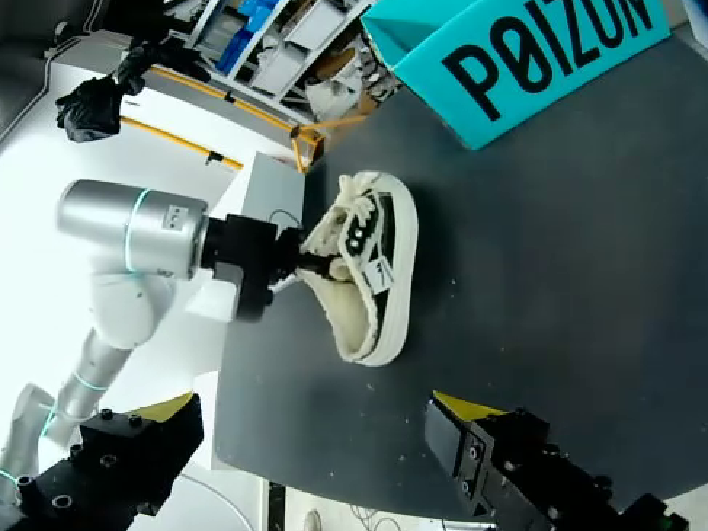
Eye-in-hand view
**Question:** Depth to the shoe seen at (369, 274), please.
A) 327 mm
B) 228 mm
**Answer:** A) 327 mm

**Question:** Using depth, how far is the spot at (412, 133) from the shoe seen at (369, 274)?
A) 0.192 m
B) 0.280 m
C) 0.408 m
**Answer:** B) 0.280 m

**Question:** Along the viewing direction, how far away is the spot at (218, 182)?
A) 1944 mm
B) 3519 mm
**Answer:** A) 1944 mm

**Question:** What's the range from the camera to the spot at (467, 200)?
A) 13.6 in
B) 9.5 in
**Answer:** A) 13.6 in

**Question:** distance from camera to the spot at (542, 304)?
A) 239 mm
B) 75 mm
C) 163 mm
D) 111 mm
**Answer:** A) 239 mm

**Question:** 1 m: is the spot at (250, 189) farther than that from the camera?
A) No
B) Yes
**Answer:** A) No

